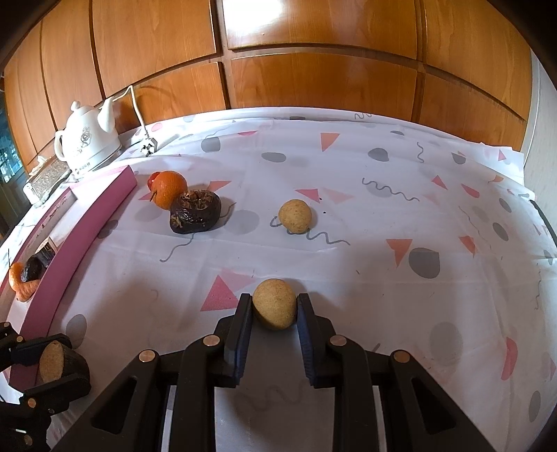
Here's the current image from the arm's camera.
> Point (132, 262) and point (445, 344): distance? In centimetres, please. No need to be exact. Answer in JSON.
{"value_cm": 24}
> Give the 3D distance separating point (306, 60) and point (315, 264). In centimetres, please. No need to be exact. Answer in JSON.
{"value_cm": 38}
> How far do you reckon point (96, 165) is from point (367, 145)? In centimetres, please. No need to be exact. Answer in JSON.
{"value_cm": 54}
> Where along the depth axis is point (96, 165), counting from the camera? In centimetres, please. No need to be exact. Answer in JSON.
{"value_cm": 34}
